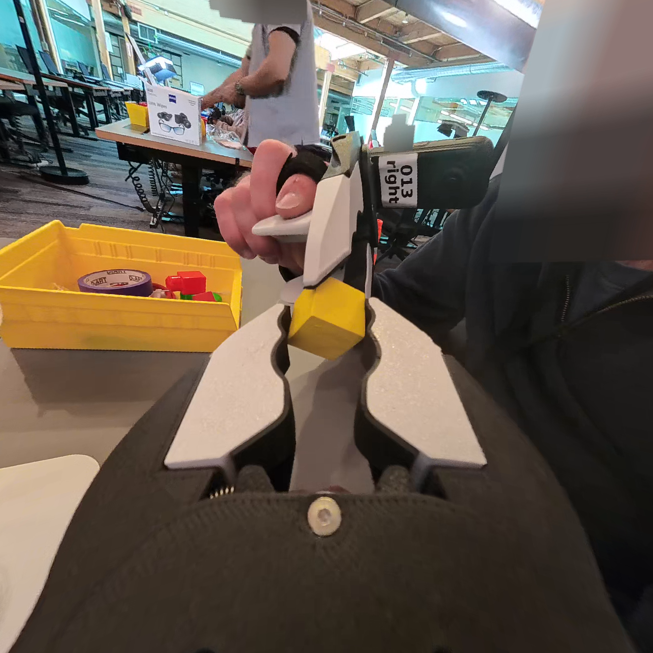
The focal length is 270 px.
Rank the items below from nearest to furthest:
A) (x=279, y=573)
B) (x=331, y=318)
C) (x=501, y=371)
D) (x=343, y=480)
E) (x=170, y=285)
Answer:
(x=279, y=573), (x=331, y=318), (x=343, y=480), (x=501, y=371), (x=170, y=285)

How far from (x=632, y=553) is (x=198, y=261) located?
2.286ft

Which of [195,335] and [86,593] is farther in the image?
[195,335]

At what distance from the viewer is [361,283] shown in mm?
168

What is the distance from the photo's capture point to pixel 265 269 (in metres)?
0.692

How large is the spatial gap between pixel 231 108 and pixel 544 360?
9.267ft

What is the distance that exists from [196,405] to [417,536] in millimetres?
59

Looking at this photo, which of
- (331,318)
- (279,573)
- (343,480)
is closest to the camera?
(279,573)

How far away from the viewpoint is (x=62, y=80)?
11.437ft

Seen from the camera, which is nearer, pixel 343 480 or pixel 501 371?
pixel 343 480

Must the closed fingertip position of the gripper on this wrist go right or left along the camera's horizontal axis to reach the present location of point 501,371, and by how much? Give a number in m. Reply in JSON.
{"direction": "right", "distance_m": 0.229}

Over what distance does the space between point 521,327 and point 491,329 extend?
3.5 centimetres

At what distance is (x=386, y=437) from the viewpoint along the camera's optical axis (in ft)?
0.219

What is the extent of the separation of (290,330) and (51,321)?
388mm

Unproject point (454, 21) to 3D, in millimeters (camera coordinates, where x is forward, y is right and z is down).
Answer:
(3519, 1645, -3920)

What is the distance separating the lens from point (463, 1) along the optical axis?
3.357 metres

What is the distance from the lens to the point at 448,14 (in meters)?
3.445

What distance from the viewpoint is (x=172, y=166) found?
3444mm

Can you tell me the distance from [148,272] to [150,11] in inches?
296.57

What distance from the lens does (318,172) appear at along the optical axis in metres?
0.161

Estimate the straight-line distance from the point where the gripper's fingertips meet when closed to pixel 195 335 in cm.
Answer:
31.8

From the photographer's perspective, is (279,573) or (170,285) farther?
(170,285)

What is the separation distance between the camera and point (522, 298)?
33.2cm

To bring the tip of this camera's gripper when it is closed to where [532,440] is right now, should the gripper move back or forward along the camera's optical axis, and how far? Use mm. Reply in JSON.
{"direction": "forward", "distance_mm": 186}

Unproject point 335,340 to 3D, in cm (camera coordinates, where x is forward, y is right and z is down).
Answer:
(11.6, 0.4, 0.6)

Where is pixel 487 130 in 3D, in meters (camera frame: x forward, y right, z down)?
(4.695, 2.760, -3.354)

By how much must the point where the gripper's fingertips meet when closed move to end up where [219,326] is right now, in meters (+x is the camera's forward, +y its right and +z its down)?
(0.251, -0.154, 0.011)
